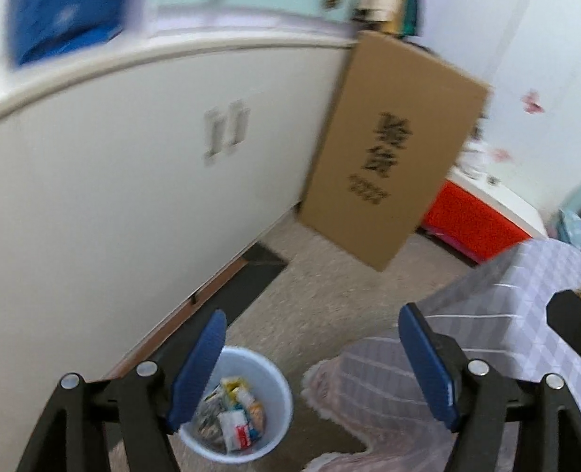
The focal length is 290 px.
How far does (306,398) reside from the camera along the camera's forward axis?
0.61 metres

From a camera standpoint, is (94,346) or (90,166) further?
(94,346)

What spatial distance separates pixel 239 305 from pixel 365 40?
36.70 inches

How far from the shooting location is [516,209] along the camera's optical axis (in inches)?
42.75

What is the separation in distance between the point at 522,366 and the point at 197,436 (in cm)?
68.0

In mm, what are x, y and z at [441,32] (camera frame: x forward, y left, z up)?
(1015, -722, 1012)

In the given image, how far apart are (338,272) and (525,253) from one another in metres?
0.86

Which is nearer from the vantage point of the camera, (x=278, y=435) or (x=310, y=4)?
(x=278, y=435)

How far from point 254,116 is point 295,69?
0.16m

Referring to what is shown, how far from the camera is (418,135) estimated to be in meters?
0.79

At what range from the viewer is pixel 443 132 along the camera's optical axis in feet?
2.43

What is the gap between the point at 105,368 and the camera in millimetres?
591

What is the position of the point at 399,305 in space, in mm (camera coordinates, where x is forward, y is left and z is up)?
(1050, -423, -275)

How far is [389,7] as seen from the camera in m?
0.73

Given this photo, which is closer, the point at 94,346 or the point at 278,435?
the point at 278,435

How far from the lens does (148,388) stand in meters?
0.07

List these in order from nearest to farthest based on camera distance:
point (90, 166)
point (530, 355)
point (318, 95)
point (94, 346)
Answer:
point (530, 355)
point (90, 166)
point (94, 346)
point (318, 95)

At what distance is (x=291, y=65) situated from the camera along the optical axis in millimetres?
598

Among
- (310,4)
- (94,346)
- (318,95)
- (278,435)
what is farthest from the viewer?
(318,95)

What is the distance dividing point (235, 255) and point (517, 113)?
1486 mm

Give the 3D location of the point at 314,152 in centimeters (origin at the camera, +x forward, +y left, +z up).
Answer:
(104.1, -8.7, 31.1)

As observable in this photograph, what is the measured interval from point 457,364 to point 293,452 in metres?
0.79

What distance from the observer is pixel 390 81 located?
0.74 m
